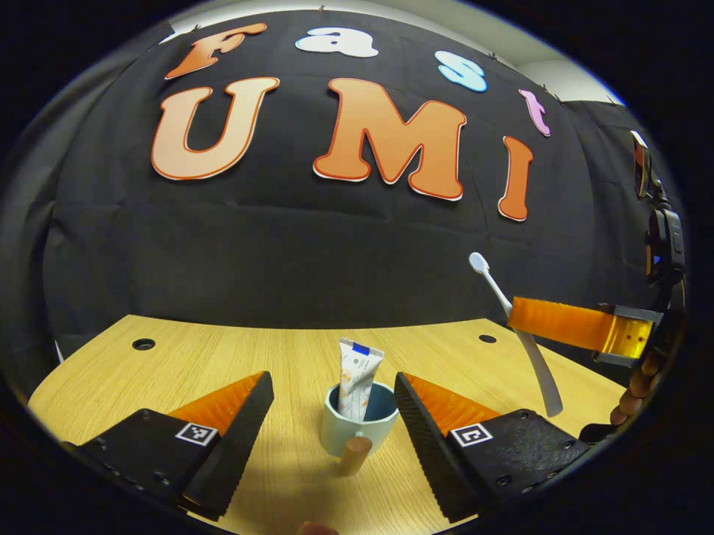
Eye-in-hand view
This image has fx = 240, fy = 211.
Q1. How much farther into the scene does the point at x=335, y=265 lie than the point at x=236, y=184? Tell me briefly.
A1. By about 11.7 centimeters.

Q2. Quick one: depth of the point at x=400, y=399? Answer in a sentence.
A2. It's about 12.5 centimeters away.

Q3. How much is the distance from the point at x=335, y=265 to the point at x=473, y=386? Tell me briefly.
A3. About 44.8 centimeters, straight-line.

